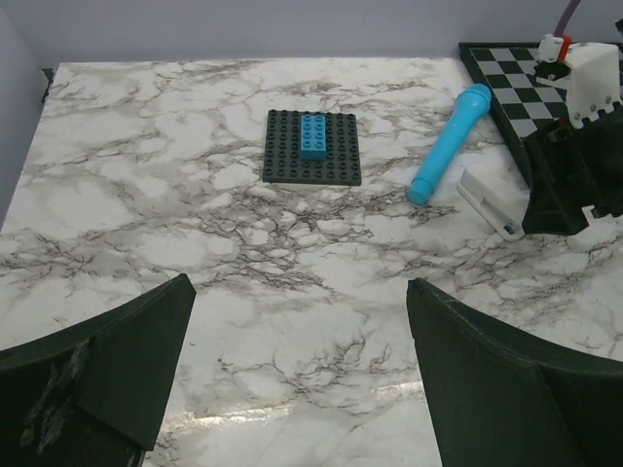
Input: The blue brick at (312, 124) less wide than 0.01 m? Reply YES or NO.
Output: NO
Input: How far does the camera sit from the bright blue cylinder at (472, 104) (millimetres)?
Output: approx. 541 mm
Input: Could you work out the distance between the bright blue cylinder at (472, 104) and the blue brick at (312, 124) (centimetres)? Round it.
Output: approx. 23 cm
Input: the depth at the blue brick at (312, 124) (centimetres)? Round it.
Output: approx. 51 cm
